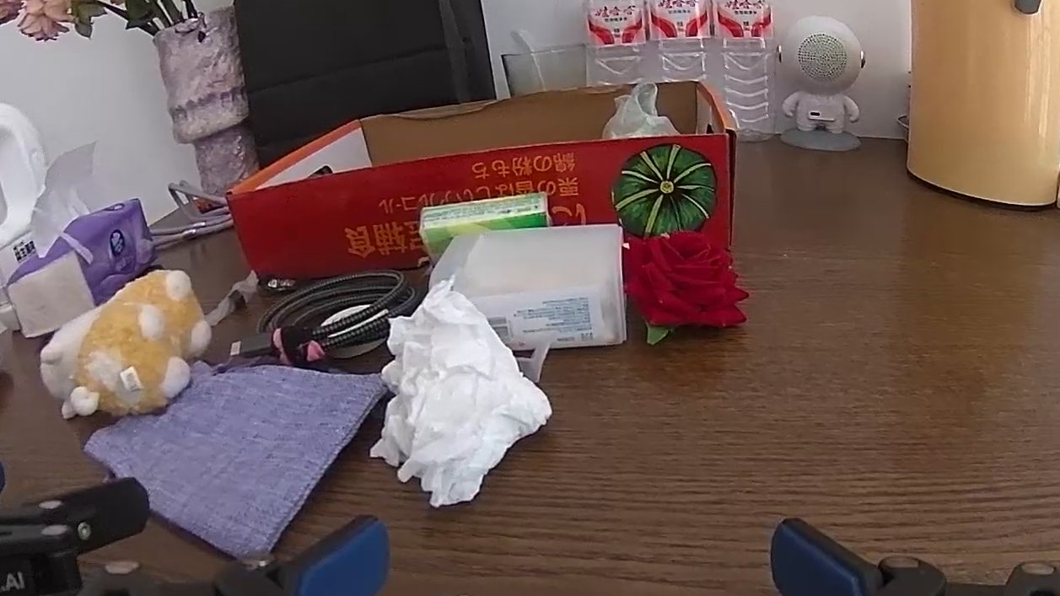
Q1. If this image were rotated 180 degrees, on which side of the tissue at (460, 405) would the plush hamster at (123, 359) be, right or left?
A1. Right

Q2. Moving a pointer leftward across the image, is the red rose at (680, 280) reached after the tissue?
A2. No

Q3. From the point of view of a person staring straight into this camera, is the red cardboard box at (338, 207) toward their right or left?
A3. Right

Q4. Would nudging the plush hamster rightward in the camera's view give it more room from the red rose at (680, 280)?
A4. No

